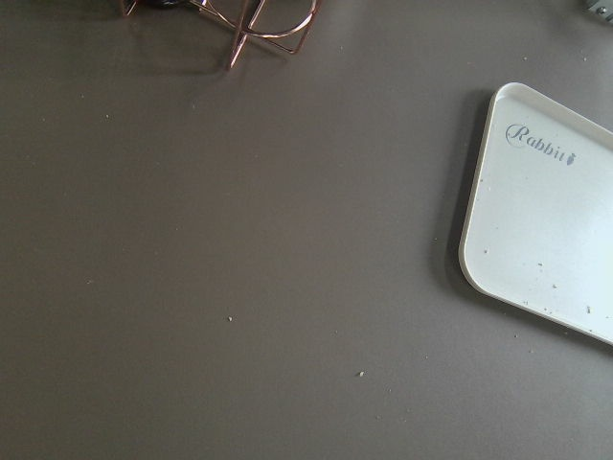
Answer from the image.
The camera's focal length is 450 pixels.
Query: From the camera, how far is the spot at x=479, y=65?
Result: Approx. 45.3 cm
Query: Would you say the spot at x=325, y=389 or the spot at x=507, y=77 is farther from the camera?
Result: The spot at x=507, y=77
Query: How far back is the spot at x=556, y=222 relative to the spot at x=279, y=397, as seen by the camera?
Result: Approx. 11.2 cm
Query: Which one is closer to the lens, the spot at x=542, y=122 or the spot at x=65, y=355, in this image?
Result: The spot at x=65, y=355
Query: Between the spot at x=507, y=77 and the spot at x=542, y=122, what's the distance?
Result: Approx. 5.9 cm
